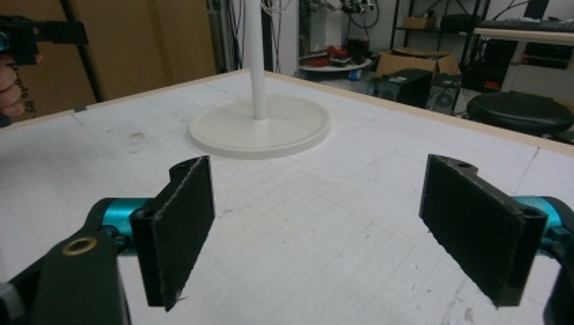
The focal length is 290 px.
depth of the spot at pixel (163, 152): 14.9 in
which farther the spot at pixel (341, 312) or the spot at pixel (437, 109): the spot at pixel (437, 109)
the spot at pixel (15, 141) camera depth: 16.5 in
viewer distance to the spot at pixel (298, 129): 15.7 in
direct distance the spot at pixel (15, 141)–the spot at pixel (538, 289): 24.1 in
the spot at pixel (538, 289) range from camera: 7.8 in
